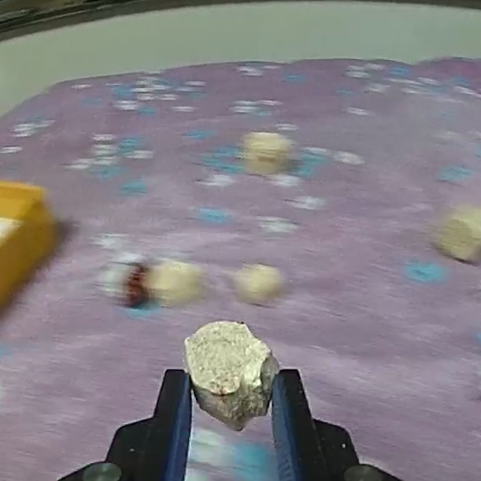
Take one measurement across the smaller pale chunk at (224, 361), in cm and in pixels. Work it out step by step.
True size ≈ 2.8 cm
Edges: (202, 326), (258, 416)
Size in the image = √((258 - 202)² + (416 - 326)²) = 106 px
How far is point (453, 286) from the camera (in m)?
0.26
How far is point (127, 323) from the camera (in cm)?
26.0
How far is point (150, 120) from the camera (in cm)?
53.8
